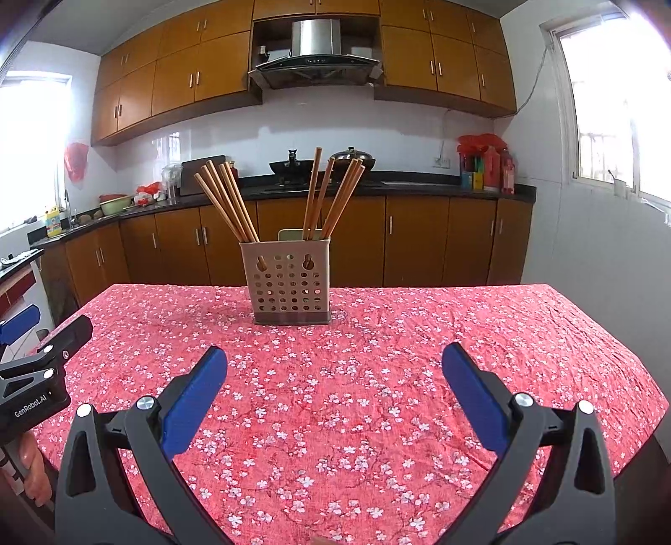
Question: From this vantage point, how far off is the perforated beige plastic holder near column 291, row 285? Use a full sentence.
Answer: The perforated beige plastic holder near column 291, row 285 lies at roughly 389 mm from the camera.

Question: Which is closer: pixel column 295, row 304, pixel column 375, row 143? Use a full sentence.
Answer: Of pixel column 295, row 304 and pixel column 375, row 143, the one in front from the camera's view is pixel column 295, row 304.

Question: In terms of distance from the camera, does pixel column 349, row 486 exceed pixel column 466, row 159?
Answer: No

Question: When you look at this photo, can you tell me which of the two, pixel column 256, row 352 or pixel column 459, row 325, is positioned farther away from the camera that took it? Use a full sentence.
Answer: Seen from the camera, of pixel column 256, row 352 and pixel column 459, row 325 the further one is pixel column 459, row 325.

Question: Is the separation between pixel column 452, row 425 and the camera under 100 mm?
Answer: No

